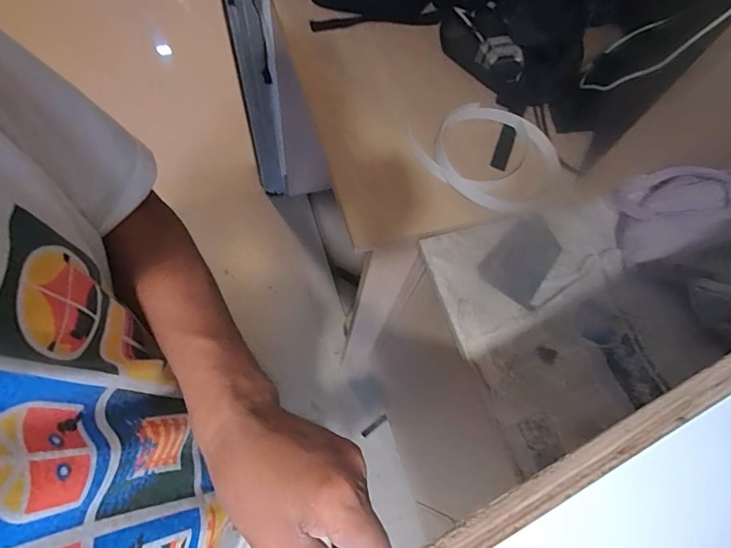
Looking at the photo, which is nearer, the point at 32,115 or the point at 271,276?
the point at 32,115

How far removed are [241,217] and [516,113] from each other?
3.783 feet

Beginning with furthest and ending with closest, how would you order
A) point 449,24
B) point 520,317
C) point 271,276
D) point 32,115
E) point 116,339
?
point 271,276, point 449,24, point 520,317, point 116,339, point 32,115

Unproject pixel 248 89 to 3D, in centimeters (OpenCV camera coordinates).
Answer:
(-31.8, -49.9, 112.2)

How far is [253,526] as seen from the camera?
0.729 ft

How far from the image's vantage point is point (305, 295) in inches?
56.80

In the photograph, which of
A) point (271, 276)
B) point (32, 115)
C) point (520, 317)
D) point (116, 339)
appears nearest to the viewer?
point (32, 115)

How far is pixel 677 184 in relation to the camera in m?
0.571

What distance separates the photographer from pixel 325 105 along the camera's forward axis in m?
0.647

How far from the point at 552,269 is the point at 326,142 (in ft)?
1.214

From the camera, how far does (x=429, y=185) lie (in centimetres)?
57.9

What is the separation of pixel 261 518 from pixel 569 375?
0.415 metres

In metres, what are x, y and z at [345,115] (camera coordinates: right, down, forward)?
(-0.031, -0.247, 0.644)

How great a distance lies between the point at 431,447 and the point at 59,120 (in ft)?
3.218

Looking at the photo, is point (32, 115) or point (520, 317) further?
point (520, 317)

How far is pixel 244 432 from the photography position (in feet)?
0.795

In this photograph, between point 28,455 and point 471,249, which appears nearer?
point 28,455

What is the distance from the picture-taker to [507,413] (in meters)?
0.470

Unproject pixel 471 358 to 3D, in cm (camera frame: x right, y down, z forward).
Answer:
(12.7, 10.2, 49.9)

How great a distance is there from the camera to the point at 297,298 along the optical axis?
1446mm

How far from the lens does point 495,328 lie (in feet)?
1.674

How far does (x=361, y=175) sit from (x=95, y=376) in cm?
44.9
